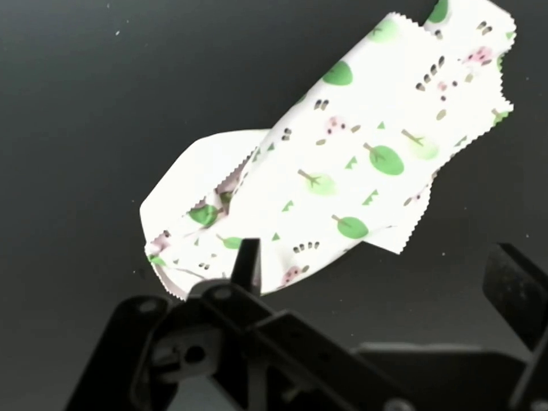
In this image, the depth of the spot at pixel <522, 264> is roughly 13 cm.
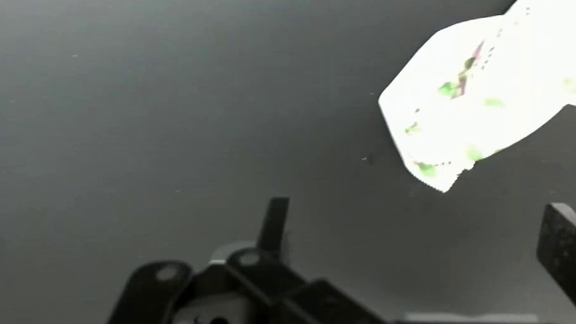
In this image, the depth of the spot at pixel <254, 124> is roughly 37 cm.
